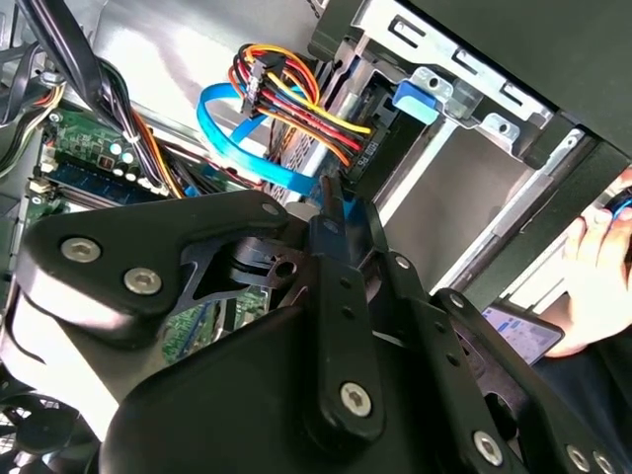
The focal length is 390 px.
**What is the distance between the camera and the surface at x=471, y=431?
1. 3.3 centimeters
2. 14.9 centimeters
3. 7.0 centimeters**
3

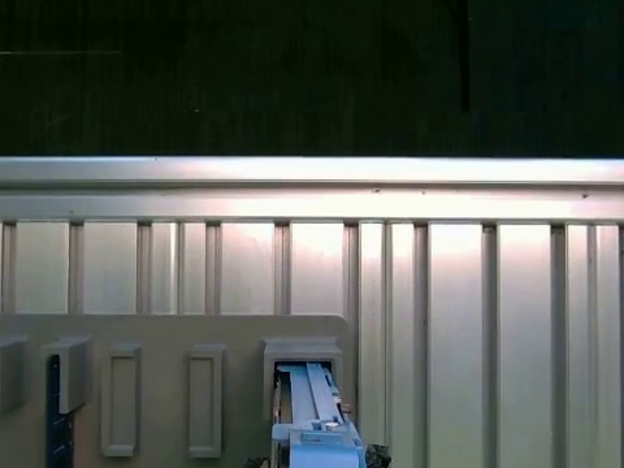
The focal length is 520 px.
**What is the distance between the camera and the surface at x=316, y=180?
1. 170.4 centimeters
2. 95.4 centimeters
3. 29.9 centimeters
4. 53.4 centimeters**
3

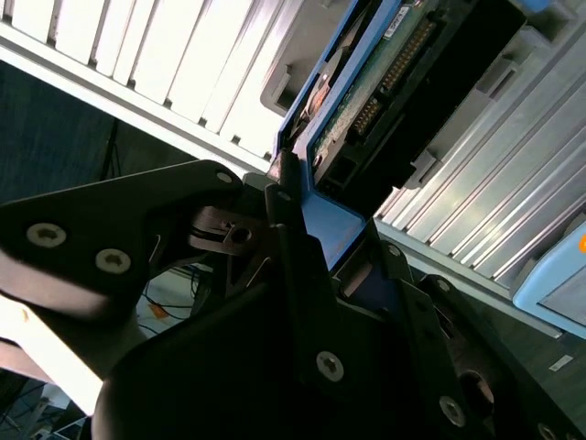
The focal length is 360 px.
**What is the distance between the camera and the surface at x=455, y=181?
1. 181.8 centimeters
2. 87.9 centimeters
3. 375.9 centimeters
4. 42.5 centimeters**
4

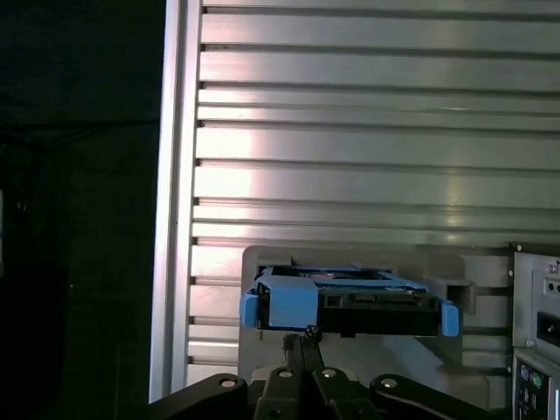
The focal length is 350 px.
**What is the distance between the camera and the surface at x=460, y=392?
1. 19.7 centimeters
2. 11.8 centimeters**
1

